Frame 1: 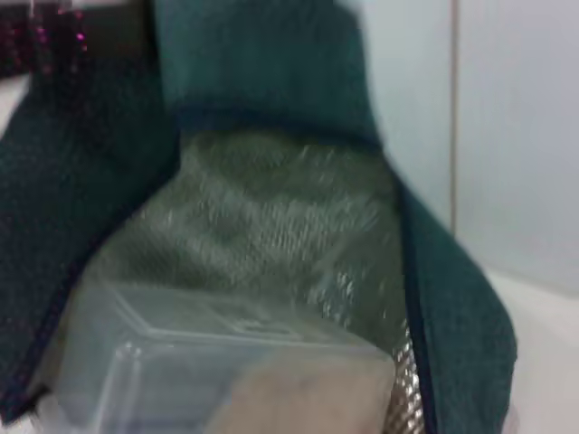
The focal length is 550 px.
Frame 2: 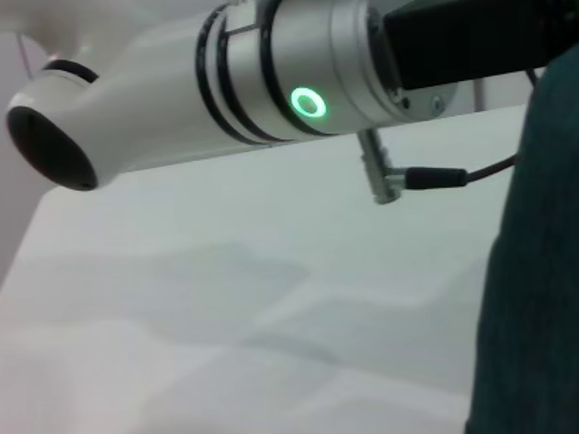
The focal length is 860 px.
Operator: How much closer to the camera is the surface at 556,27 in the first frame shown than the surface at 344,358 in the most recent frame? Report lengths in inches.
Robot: 5.9
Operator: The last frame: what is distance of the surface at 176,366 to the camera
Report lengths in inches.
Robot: 17.2
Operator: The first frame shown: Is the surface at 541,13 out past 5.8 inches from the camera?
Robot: yes
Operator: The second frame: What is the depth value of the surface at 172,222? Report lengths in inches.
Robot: 23.1
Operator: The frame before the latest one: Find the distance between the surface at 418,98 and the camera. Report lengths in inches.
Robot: 13.7
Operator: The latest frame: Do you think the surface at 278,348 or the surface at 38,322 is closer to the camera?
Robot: surface at 278,348
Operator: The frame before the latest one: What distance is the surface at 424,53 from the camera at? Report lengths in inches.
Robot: 13.0
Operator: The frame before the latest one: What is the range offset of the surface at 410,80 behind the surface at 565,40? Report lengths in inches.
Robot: 3.0
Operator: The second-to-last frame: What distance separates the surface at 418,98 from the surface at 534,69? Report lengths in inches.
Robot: 3.1
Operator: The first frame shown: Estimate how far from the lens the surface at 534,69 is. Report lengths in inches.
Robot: 11.2
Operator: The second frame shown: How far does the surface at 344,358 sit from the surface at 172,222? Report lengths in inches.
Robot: 8.3
